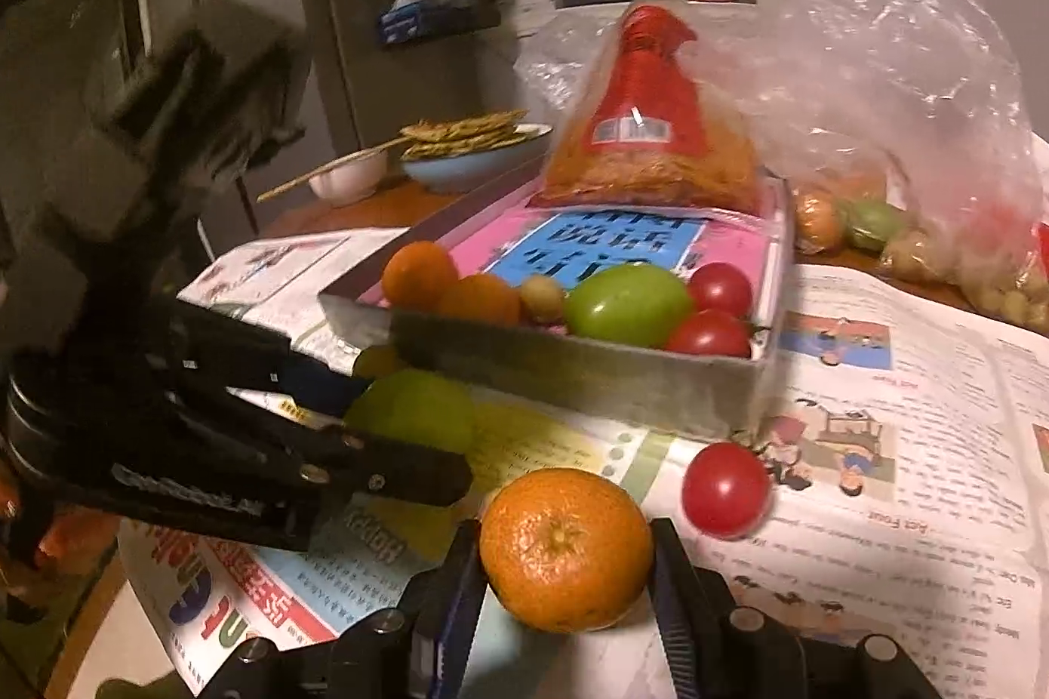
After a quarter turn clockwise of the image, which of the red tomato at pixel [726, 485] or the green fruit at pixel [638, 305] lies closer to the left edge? the red tomato
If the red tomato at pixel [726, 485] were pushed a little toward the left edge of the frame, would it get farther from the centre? no
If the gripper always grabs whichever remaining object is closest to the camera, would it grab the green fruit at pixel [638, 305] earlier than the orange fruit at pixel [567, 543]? no
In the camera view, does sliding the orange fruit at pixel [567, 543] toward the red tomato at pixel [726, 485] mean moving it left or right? right
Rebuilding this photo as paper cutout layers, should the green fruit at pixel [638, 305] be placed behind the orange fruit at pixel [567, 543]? yes
